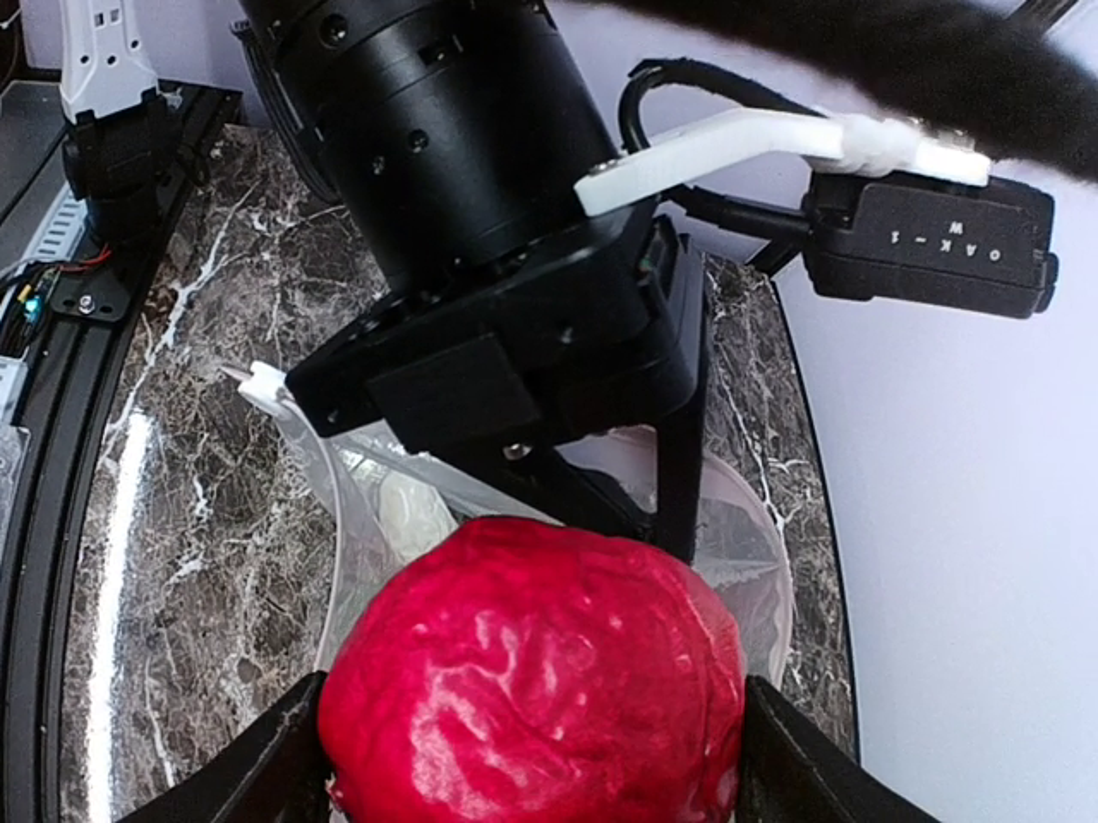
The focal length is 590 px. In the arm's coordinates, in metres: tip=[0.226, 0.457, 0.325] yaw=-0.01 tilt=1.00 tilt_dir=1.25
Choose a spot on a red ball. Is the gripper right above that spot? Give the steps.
Red ball: pixel (542, 672)
Going straight down, the gripper lands at: (535, 710)
Offset right in the image: about -0.011 m
Offset up in the image: about 0.006 m
Image right, in the arm's axes = (cos(yaw), sin(yaw)) = (cos(-0.01), sin(-0.01)) = (1.000, -0.010)
Image up, in the arm's axes = (-sin(yaw), cos(yaw)) = (0.010, 1.000)
Move = offset right * image right + offset up * image up = -0.011 * (1.000, -0.010) + 0.006 * (0.010, 1.000) = (-0.011, 0.006) m
Target = tip + move = (0.226, 0.457) + (-0.011, 0.006) = (0.215, 0.463) m
Distance to move = sqrt((-0.011)^2 + 0.006^2) = 0.013 m
Lined up (within 0.02 m)? 0.013 < 0.02, so yes
